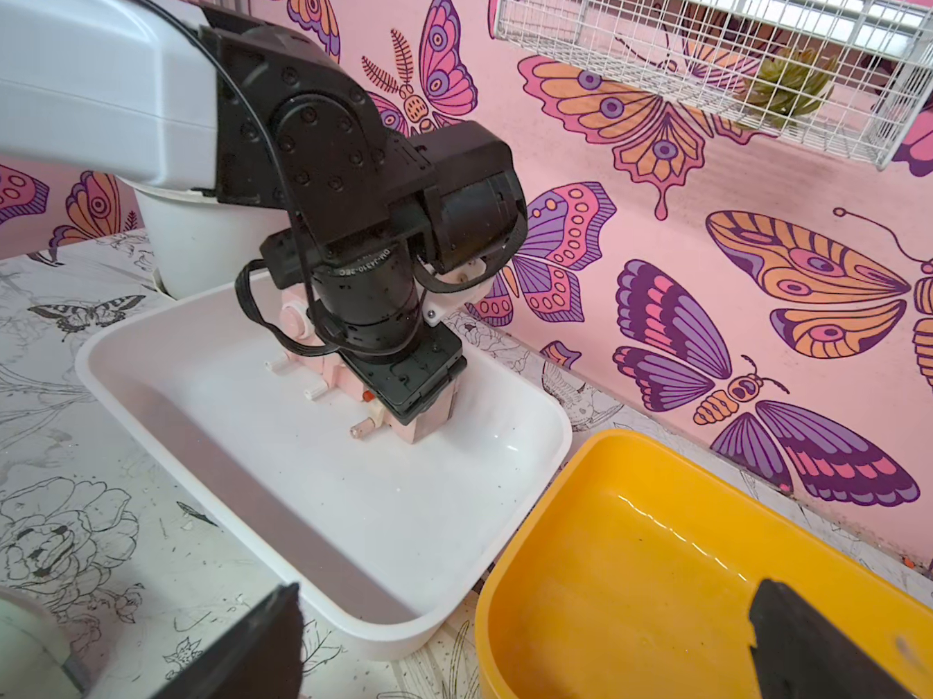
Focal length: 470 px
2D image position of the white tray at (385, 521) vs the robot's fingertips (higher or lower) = higher
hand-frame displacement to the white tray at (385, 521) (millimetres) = 121 to the left, then 204 down, then 223 forward
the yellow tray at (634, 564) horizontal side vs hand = right
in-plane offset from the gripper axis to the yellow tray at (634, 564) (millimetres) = 89 to the right, then 250 down
